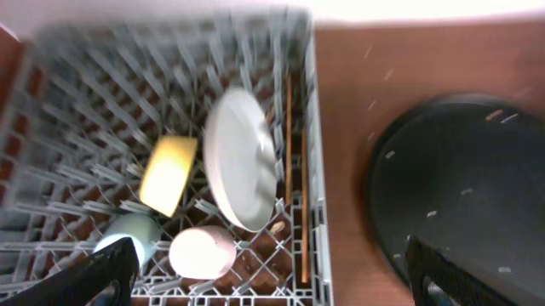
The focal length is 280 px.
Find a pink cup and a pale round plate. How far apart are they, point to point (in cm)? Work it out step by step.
Pink cup: at (203, 253), depth ≈ 33.1 cm
Pale round plate: at (243, 161), depth ≈ 38.6 cm
Gap in the image plane ≈ 11.7 cm
Depth gap = 38.6 - 33.1 = 5.5 cm
Straight-line distance = √(gap in the image plane² + depth gap²) = √(11.7² + 5.5²) = 12.9 cm
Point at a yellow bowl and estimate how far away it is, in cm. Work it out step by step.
Position in the image: (168, 173)
Edge pixels: (153, 209), (180, 136)
Size in pixels = √((180 - 153)² + (209 - 136)²) = 78 px
Physical size ≈ 10.6 cm
Distance = focal length × physical size / size in pixels = 280 × 10.6 / 78 = 38.1 cm
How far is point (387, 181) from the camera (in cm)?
44.5
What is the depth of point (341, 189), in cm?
44.9
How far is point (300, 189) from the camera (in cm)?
44.6
